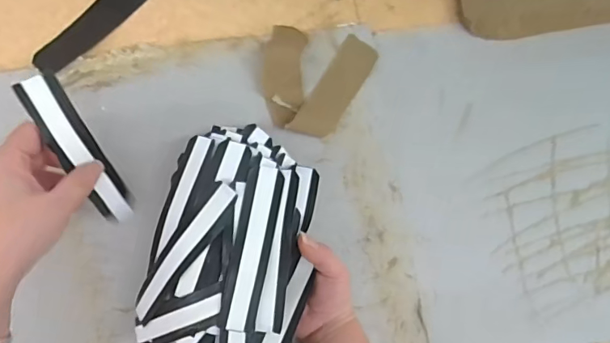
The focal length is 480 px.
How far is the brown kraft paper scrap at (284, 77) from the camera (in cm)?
45.8
